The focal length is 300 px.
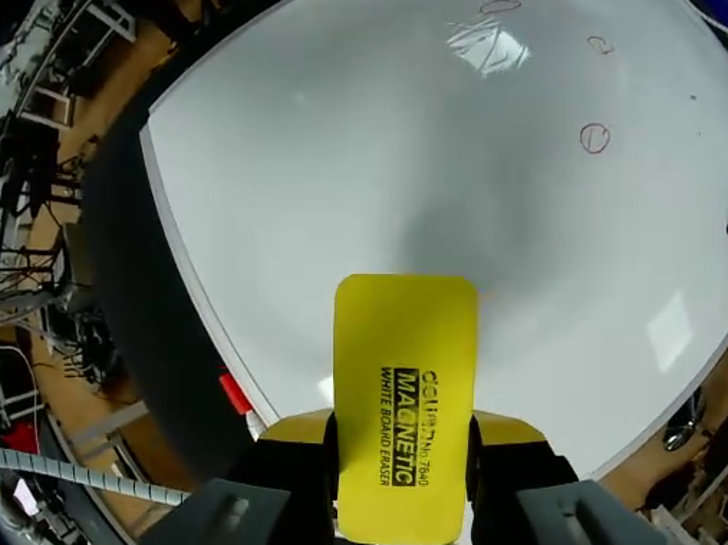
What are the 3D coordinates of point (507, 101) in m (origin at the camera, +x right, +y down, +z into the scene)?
(0.105, -0.134, 0.187)

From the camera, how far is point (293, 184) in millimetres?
218

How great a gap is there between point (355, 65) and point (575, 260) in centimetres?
23.2

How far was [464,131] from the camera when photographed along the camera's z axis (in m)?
0.194

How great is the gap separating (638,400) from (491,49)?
0.331 meters

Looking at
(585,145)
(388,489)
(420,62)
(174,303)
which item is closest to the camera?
(388,489)

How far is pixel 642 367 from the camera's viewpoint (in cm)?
16.2

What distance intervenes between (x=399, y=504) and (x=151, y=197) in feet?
1.078

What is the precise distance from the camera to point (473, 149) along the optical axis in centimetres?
19.2

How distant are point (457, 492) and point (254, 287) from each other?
0.194 meters

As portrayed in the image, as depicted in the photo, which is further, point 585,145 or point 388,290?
point 585,145

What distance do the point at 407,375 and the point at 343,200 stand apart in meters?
0.149

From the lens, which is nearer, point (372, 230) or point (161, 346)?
point (372, 230)

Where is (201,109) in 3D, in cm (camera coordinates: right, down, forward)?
(-16.8, -16.2, 24.1)

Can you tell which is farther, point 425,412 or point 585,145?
point 585,145

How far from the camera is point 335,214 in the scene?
21.1 cm

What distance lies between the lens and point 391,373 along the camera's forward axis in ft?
0.296

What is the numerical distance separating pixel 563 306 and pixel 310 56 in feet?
0.959

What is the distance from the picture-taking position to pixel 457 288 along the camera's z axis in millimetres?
96

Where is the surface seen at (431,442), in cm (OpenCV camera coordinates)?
(2.0, 5.4, 8.3)

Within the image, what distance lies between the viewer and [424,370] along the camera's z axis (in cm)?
8.9

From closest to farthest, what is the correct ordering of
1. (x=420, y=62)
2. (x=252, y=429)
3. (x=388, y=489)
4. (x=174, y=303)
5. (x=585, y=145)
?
(x=388, y=489) < (x=585, y=145) < (x=420, y=62) < (x=252, y=429) < (x=174, y=303)

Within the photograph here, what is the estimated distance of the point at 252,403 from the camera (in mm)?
224
